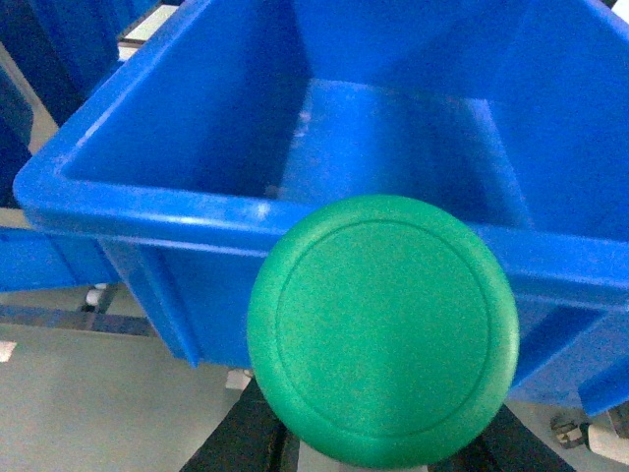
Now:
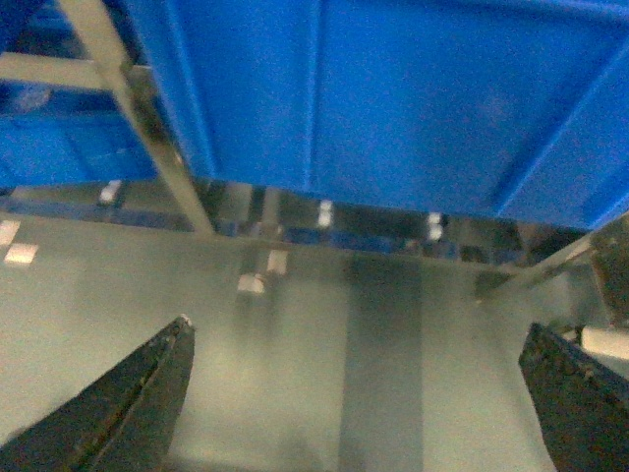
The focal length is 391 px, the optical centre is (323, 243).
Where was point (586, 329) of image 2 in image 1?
[591, 428]
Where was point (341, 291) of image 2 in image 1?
hidden
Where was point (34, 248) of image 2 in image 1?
[12, 345]
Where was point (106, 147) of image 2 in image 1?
[94, 254]
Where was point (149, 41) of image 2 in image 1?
[127, 276]
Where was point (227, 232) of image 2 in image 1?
hidden
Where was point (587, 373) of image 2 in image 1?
on the gripper
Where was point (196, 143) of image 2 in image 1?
[175, 341]
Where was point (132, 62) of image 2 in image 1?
hidden
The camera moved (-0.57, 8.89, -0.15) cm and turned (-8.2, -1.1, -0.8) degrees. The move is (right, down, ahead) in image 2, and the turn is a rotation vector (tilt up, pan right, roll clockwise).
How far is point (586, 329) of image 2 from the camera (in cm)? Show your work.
Match in image 1: (591, 428)
Lens distortion: small
Without the rotation = (591, 428) rotated by (8.2, 1.1, 0.8) degrees = (585, 369)
Disparity in y = 369 − 329 = 40 px
Pixels from centre = 369 − 243 = 126 px
Depth = (focal length × move down − pixels from centre × move ahead) ÷ disparity = (391 × 8.89 − 126 × (-0.15)) ÷ 40 = (3475.99 − (-18.9)) ÷ 40 = 3494.89 ÷ 40 = 87.4 cm
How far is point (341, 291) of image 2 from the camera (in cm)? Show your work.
Match in image 1: hidden, so can't triangulate
Depth ≈ 98.4 cm
